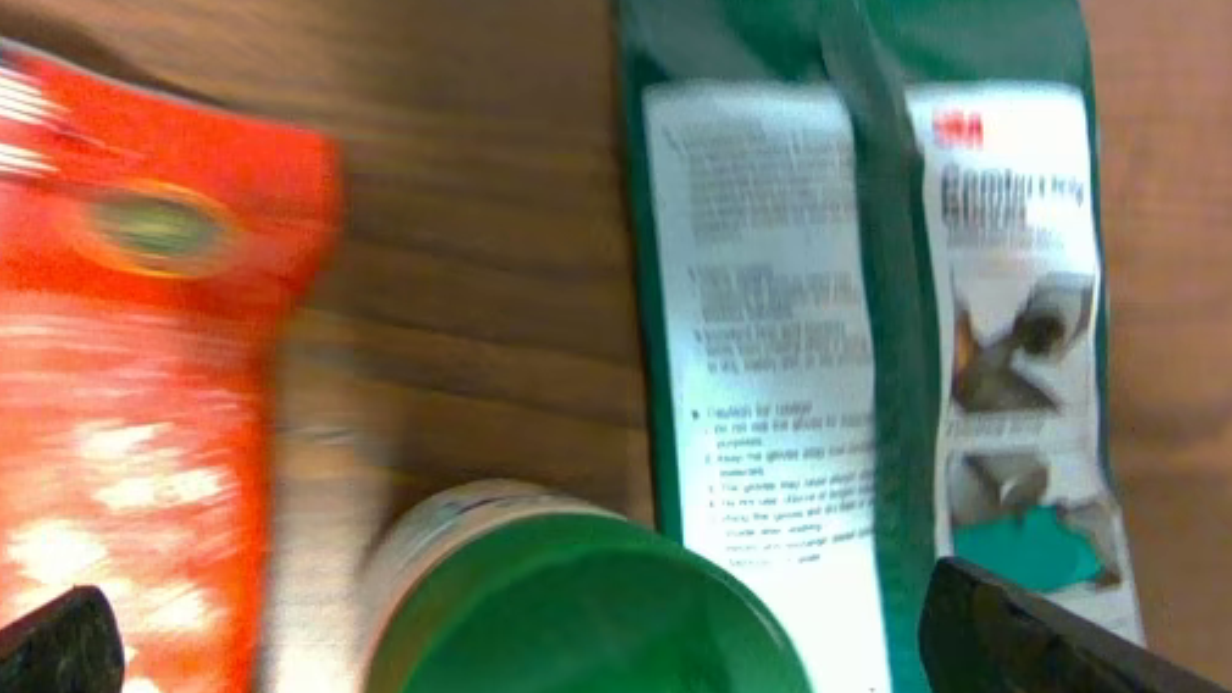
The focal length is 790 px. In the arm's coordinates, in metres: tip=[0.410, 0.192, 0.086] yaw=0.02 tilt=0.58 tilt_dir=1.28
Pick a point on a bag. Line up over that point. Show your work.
Bag: pixel (859, 106)
Spot straight below the gripper: (484, 625)
Gap right in the image: about 0.107 m
Gap up in the image: about 0.112 m
Image right, in the arm's axes = (cos(yaw), sin(yaw)) = (cos(0.02), sin(0.02)) = (1.000, 0.020)
Image up, in the arm's axes = (-sin(yaw), cos(yaw)) = (-0.020, 1.000)
Move = gap right * image right + gap up * image up = 0.107 * (1.000, 0.020) + 0.112 * (-0.020, 1.000) = (0.105, 0.114) m
New position = tip + move = (0.410, 0.192) + (0.105, 0.114) = (0.515, 0.306) m
Length of the move = sqrt(0.105^2 + 0.114^2) = 0.155 m
Lined up to begin with (within 0.02 m)? 0.155 >= 0.02, so no
